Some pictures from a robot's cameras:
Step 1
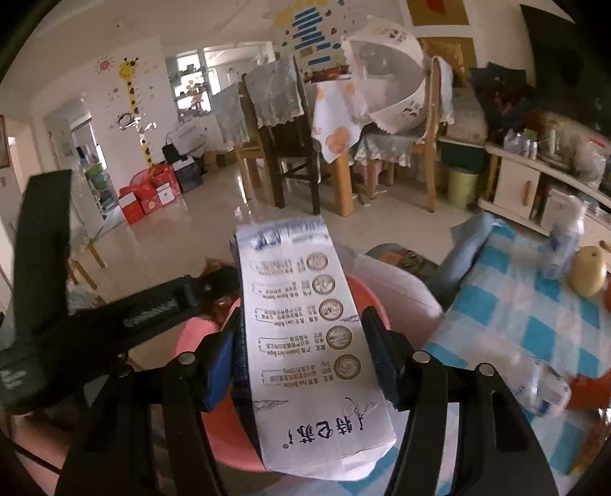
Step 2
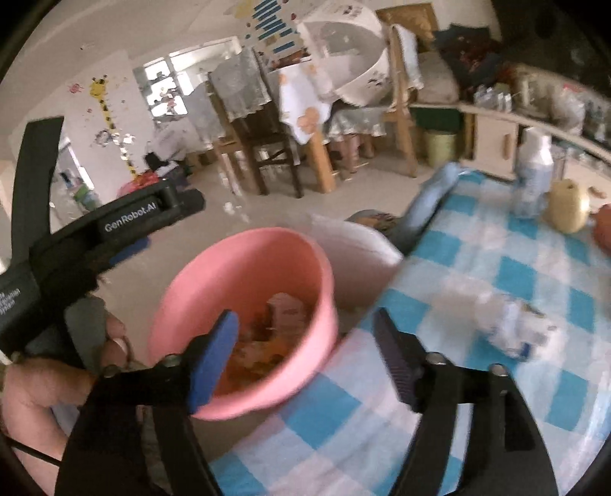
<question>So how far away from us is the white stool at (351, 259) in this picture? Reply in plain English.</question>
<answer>The white stool at (351, 259) lies at roughly 300 millimeters from the camera.</answer>
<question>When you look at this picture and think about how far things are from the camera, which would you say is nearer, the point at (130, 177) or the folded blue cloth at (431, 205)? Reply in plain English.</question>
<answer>Between the folded blue cloth at (431, 205) and the point at (130, 177), the nearer to the camera turns out to be the folded blue cloth at (431, 205).</answer>
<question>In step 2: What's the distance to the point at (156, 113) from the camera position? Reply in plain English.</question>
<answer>Measured from the camera, the point at (156, 113) is 2657 millimeters away.</answer>
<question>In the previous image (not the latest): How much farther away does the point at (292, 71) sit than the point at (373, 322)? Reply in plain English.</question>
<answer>The depth of the point at (292, 71) exceeds that of the point at (373, 322) by 729 millimeters.</answer>
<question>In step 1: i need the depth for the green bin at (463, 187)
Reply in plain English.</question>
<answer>The depth at the green bin at (463, 187) is 1144 millimeters.</answer>
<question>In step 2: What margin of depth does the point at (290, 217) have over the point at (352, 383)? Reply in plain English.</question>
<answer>Taking the point at (352, 383) as the reference, the point at (290, 217) is farther away by 206 millimeters.</answer>
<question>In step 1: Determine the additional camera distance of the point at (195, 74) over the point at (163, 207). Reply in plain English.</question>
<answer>The depth of the point at (195, 74) minus the depth of the point at (163, 207) comes out to 384 millimeters.</answer>
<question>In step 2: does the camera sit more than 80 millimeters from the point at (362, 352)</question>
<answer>Yes.</answer>
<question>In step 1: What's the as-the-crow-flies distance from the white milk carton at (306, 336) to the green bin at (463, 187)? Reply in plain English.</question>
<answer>The distance of the white milk carton at (306, 336) from the green bin at (463, 187) is about 1461 millimeters.</answer>
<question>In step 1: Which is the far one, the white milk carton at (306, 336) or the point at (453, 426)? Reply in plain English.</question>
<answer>Comparing the point at (453, 426) and the white milk carton at (306, 336), the more distant object is the point at (453, 426).</answer>
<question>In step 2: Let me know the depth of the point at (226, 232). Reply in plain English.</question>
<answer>From where the picture was taken, the point at (226, 232) is about 1408 millimeters away.</answer>
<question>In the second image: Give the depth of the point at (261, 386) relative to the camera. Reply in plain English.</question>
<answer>The point at (261, 386) has a depth from the camera of 142 millimeters.</answer>
